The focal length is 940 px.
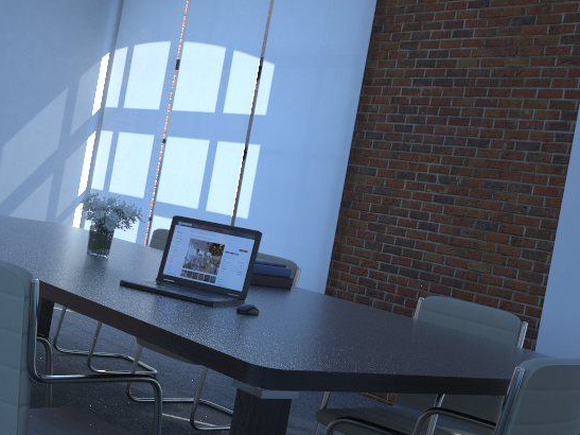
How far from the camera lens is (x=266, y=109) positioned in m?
7.77

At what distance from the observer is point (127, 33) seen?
9.65 meters

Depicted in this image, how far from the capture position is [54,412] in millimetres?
3035

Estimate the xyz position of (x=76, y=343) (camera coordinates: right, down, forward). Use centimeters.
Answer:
(-152, 89, 661)

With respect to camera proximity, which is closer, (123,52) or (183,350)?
(183,350)

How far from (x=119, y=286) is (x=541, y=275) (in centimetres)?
319

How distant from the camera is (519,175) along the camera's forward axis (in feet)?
19.5

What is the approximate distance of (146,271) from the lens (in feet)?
13.7

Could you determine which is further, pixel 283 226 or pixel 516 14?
pixel 283 226

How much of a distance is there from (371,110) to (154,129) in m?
2.80

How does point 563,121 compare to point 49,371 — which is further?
point 563,121

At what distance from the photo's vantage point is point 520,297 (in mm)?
5824

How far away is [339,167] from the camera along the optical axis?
7.04 meters

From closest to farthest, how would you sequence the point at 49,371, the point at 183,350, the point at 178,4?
the point at 183,350 → the point at 49,371 → the point at 178,4

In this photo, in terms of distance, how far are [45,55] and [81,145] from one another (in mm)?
1012

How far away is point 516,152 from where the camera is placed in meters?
5.98

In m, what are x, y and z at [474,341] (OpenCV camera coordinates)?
(0.72, 0.48, 3.75)

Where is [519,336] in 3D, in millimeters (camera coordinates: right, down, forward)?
(961, 502, 4041)

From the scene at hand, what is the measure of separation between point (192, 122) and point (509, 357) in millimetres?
5575

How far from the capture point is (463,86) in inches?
250

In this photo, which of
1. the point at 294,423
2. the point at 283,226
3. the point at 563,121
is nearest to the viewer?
the point at 294,423

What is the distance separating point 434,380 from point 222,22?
6.29 m

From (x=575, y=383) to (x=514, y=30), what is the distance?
3.93m
